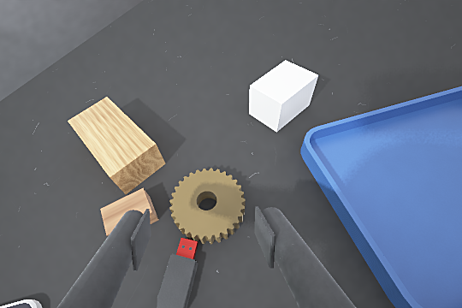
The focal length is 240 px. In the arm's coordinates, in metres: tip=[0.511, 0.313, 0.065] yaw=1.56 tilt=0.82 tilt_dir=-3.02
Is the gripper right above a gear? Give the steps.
Gear: pixel (212, 218)
Spot straight below the gripper: (212, 245)
Gap right in the image ≈ 0.002 m
Gap up in the image ≈ 0.014 m
Image right, in the arm's axes = (cos(yaw), sin(yaw)) = (cos(1.56), sin(1.56)) = (0.011, 1.000)
Image up, in the arm's axes = (-sin(yaw), cos(yaw)) = (-1.000, 0.011)
Move = gap right * image right + gap up * image up = 0.002 * (0.011, 1.000) + 0.014 * (-1.000, 0.011) = (-0.014, 0.002) m
Target = tip + move = (0.511, 0.313) + (-0.014, 0.002) = (0.497, 0.315) m
Length of the move = sqrt((-0.014)^2 + 0.002^2) = 0.014 m
Lined up (within 0.02 m)? 0.014 < 0.02, so yes
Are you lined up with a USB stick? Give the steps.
USB stick: pixel (179, 276)
Spot straight below the gripper: (212, 245)
Gap right in the image ≈ -0.021 m
Gap up in the image ≈ -0.020 m
Image right, in the arm's axes = (cos(yaw), sin(yaw)) = (cos(1.56), sin(1.56)) = (0.011, 1.000)
Image up, in the arm's axes = (-sin(yaw), cos(yaw)) = (-1.000, 0.011)
Move = gap right * image right + gap up * image up = -0.021 * (0.011, 1.000) + (-0.020) * (-1.000, 0.011) = (0.020, -0.021) m
Target = tip + move = (0.511, 0.313) + (0.020, -0.021) = (0.531, 0.292) m
Length of the move = sqrt(0.020^2 + (-0.021)^2) = 0.029 m
Lined up (within 0.02 m)? 0.029 >= 0.02, so no
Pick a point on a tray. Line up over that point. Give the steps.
Tray: pixel (405, 193)
Spot straight below the gripper: (212, 245)
Gap right in the image ≈ 0.136 m
Gap up in the image ≈ 0.027 m
Image right, in the arm's axes = (cos(yaw), sin(yaw)) = (cos(1.56), sin(1.56)) = (0.011, 1.000)
Image up, in the arm's axes = (-sin(yaw), cos(yaw)) = (-1.000, 0.011)
Move = gap right * image right + gap up * image up = 0.136 * (0.011, 1.000) + 0.027 * (-1.000, 0.011) = (-0.026, 0.136) m
Target = tip + move = (0.511, 0.313) + (-0.026, 0.136) = (0.485, 0.449) m
Length of the move = sqrt((-0.026)^2 + 0.136^2) = 0.138 m
Lined up before the move (within 0.02 m)? 0.138 >= 0.02, so no
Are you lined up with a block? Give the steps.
Block: pixel (126, 204)
Spot straight below the gripper: (212, 245)
Gap right in the image ≈ -0.061 m
Gap up in the image ≈ 0.027 m
Image right, in the arm's axes = (cos(yaw), sin(yaw)) = (cos(1.56), sin(1.56)) = (0.011, 1.000)
Image up, in the arm's axes = (-sin(yaw), cos(yaw)) = (-1.000, 0.011)
Move = gap right * image right + gap up * image up = -0.061 * (0.011, 1.000) + 0.027 * (-1.000, 0.011) = (-0.028, -0.061) m
Target = tip + move = (0.511, 0.313) + (-0.028, -0.061) = (0.483, 0.252) m
Length of the move = sqrt((-0.028)^2 + (-0.061)^2) = 0.067 m
Lined up (within 0.02 m)? 0.067 >= 0.02, so no
